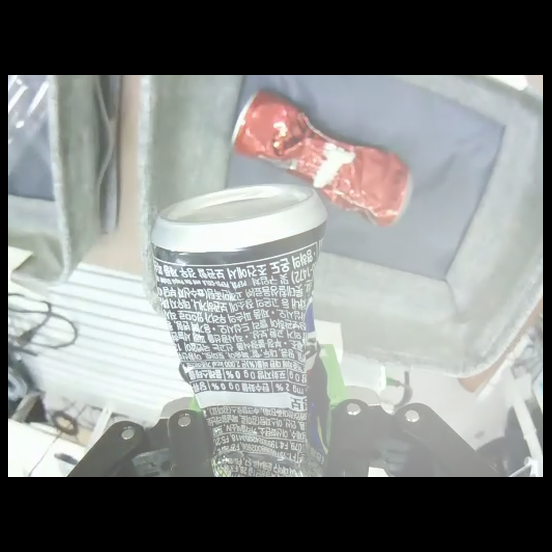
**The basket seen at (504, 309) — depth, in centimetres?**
26.1 centimeters

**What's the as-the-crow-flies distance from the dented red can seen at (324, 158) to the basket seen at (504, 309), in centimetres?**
18.3 centimeters

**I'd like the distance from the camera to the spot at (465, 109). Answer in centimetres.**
24.5 centimeters

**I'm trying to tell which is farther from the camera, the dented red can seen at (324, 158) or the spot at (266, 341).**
The dented red can seen at (324, 158)

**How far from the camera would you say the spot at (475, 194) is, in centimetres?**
28.1 centimeters

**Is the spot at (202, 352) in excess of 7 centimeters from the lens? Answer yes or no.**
Yes

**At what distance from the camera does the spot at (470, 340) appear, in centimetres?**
29.9 centimeters

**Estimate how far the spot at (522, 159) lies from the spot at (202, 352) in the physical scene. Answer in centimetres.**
28.2 centimeters

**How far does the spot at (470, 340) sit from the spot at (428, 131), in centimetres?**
17.9 centimeters

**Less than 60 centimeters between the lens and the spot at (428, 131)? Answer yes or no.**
Yes

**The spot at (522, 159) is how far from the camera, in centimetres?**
24.4 centimeters

